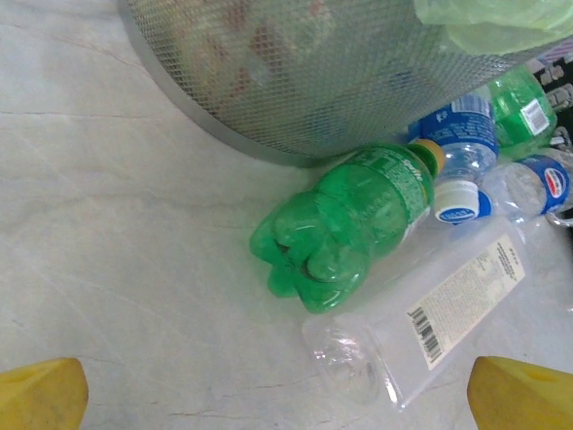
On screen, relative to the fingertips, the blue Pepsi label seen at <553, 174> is higher.
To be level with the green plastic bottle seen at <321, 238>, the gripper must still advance 3.8 inches.
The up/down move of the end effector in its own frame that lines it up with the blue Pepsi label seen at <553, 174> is 0.9 inches down.
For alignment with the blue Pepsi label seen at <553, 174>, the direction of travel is right.
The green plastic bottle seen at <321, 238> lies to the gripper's right.
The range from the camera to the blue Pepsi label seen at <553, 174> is 12.8 inches.
